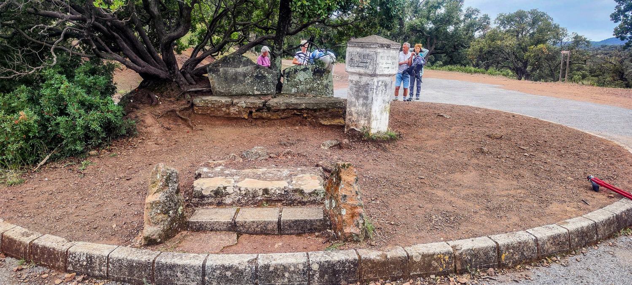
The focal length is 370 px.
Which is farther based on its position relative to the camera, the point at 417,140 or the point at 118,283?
the point at 417,140

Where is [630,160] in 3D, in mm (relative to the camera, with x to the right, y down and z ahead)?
(4320, 249, 5043)

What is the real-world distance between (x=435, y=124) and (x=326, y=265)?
4554 millimetres

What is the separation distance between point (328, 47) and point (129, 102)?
4.47 m

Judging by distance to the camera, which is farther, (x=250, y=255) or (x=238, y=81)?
(x=238, y=81)

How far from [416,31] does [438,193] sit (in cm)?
2310

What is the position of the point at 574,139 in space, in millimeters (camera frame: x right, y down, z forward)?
(4157, -54, 5914)

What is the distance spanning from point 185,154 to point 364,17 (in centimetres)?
436

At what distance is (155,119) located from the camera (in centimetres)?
614

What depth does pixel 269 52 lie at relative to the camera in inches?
286

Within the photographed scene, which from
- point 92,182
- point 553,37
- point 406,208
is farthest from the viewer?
point 553,37

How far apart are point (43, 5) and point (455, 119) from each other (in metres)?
7.35

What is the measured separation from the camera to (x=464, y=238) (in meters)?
3.18

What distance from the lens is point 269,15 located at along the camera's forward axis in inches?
306

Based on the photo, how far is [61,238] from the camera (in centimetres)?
319

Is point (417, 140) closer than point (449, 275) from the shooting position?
No

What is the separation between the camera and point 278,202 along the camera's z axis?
12.3 ft

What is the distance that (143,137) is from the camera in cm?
569

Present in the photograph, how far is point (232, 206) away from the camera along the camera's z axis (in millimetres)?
3721

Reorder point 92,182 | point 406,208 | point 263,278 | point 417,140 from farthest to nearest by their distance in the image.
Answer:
point 417,140
point 92,182
point 406,208
point 263,278

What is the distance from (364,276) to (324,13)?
4.12 metres

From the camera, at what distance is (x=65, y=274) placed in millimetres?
3000

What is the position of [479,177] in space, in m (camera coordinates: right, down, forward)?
(2.03, 0.43, 4.56)
